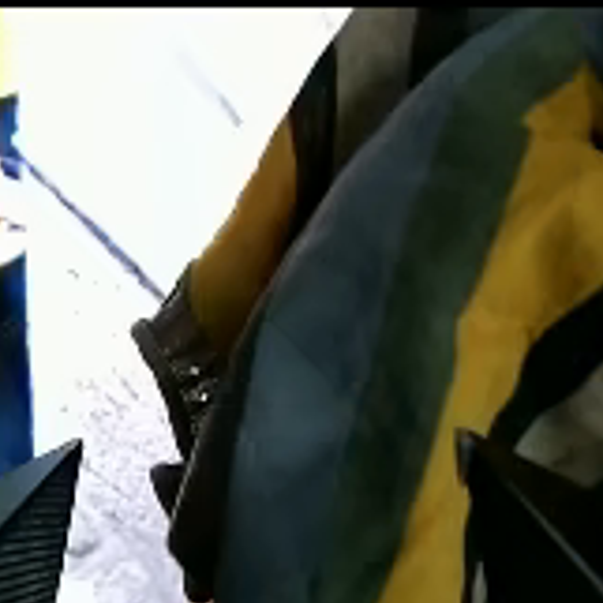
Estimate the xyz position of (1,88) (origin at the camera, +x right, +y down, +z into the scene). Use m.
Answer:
(-0.067, -0.048, 0.199)

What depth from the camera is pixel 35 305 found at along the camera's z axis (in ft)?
0.70

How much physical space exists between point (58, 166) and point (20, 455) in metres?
0.07

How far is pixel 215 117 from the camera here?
0.23 m

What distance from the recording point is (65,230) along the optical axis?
0.21 meters

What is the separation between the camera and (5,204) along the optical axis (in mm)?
204

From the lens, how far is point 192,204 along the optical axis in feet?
0.75

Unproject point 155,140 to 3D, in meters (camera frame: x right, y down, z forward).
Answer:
(-0.036, -0.039, 0.220)

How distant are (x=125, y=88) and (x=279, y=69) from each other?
43mm

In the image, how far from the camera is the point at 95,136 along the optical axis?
212mm

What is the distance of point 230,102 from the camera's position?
23.0 centimetres

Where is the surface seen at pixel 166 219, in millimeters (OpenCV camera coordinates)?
(-34, -21, 227)

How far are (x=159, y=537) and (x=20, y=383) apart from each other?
6.3 cm

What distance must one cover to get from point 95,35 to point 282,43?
0.166 feet

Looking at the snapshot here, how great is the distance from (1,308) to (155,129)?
0.06 metres

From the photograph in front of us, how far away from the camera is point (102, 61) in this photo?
0.687ft

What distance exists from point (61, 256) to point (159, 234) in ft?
0.09

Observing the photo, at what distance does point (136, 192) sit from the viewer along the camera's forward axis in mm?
220
